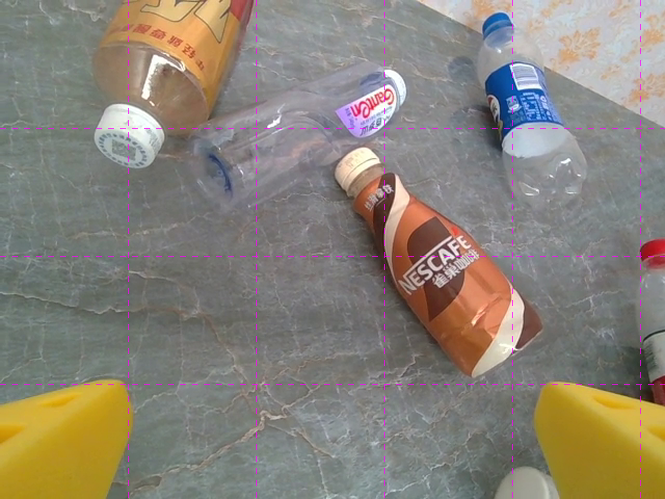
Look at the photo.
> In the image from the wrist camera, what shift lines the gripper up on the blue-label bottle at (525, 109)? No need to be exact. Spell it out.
right: seven inches, up: one inch
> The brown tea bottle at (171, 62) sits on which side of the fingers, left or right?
left
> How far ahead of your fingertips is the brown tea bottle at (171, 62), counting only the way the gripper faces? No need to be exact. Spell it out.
six inches
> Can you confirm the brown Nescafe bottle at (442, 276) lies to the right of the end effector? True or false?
true
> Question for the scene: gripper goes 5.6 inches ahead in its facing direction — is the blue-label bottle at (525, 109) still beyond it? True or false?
true
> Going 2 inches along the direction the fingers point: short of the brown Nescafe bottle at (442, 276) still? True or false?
true
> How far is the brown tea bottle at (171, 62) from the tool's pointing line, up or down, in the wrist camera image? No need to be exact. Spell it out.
up: three inches
